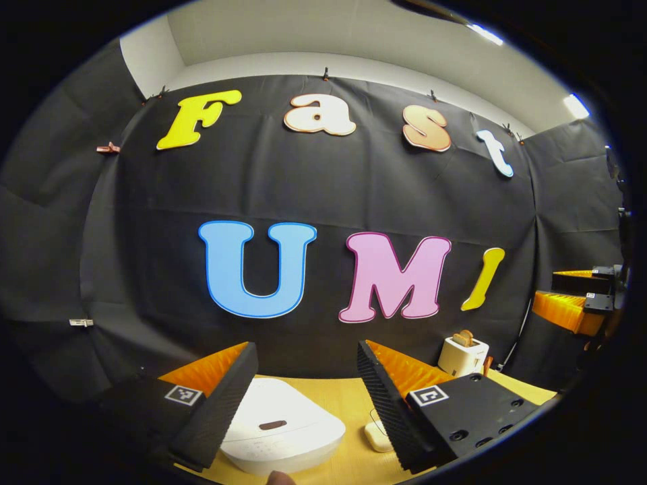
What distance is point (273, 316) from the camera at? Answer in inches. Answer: It's roughly 23.1 in from the lens.
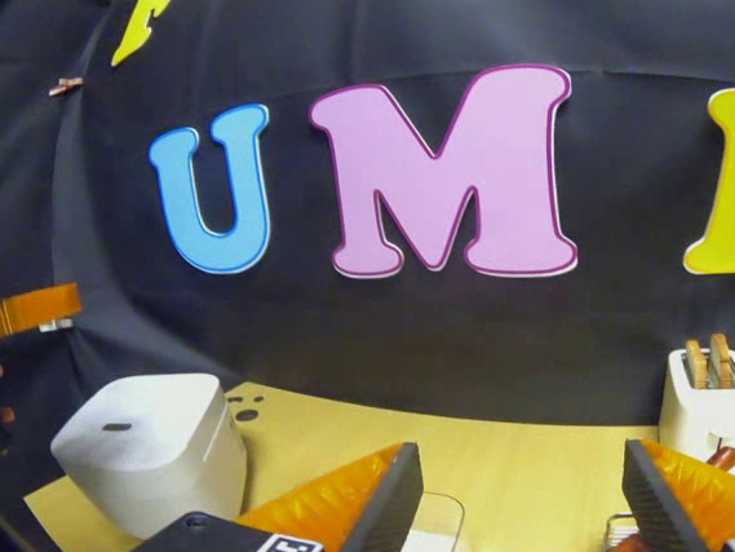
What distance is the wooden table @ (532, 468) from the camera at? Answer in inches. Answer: It's roughly 21.4 in from the lens.
